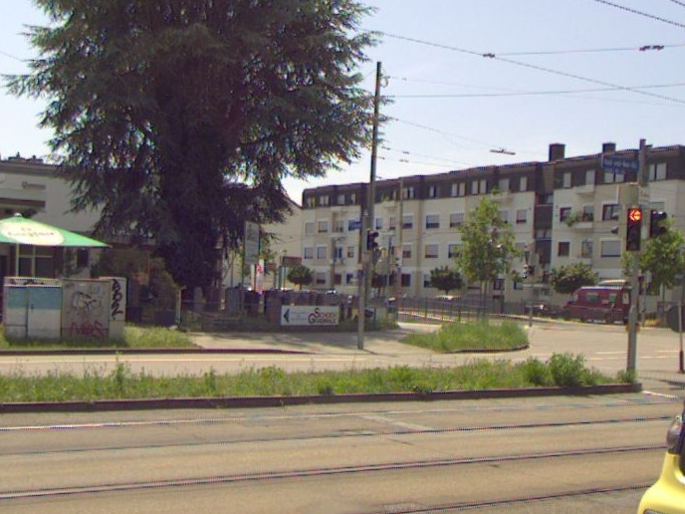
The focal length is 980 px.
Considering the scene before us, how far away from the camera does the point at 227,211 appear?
38110mm

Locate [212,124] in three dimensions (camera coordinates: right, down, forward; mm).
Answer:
(-5067, -4916, 37760)

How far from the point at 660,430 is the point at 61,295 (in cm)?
1932

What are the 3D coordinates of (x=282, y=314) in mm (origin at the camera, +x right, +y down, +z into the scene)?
(-1915, 1706, 30007)

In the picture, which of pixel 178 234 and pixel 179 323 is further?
pixel 178 234

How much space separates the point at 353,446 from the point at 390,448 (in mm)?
352

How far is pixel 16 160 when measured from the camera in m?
49.1

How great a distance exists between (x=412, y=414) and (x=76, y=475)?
204 inches

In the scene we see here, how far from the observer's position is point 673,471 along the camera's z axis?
4.82m

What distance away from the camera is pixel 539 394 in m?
14.7

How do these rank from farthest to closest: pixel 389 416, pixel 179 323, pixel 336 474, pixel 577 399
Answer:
pixel 179 323
pixel 577 399
pixel 389 416
pixel 336 474

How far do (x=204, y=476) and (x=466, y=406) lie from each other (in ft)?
18.8

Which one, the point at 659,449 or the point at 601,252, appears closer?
the point at 659,449

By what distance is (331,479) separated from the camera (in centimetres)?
762

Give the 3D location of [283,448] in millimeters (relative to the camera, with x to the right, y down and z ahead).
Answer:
(-543, 1638, 8642)

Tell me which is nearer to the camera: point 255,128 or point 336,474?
point 336,474

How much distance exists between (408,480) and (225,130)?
99.8ft

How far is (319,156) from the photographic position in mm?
42849

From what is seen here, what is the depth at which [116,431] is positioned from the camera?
9.24 metres

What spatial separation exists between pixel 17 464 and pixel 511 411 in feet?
22.1

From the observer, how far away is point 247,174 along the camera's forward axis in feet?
120

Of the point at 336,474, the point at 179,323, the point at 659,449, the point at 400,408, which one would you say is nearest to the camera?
the point at 659,449

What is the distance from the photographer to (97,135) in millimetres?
36297
